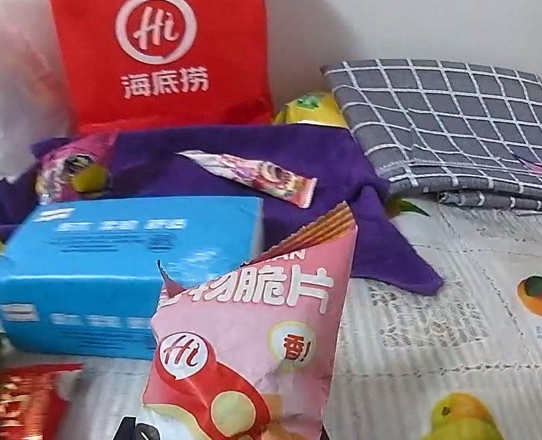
From the lens, the surface at (304, 244) is about 109 millimetres away.
A straight line from the surface at (345, 343) to the surface at (304, 244) would be 137 millimetres long.
The surface at (254, 201) appears at a camera distance of 247 millimetres.
